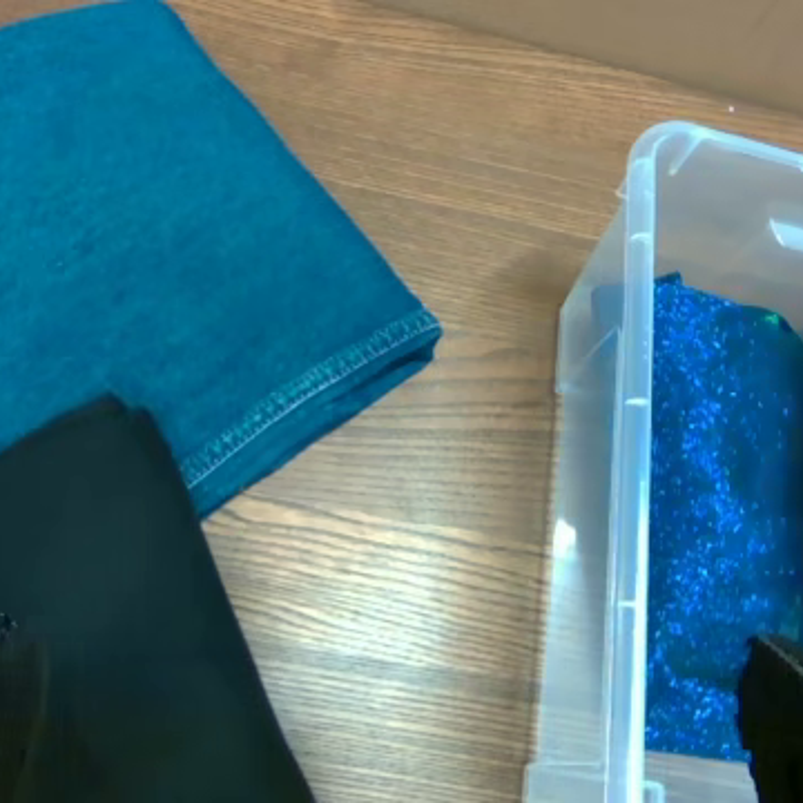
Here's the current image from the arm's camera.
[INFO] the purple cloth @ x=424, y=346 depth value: Purple cloth not found.
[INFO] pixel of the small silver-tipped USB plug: Not found.
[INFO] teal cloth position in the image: x=74, y=224
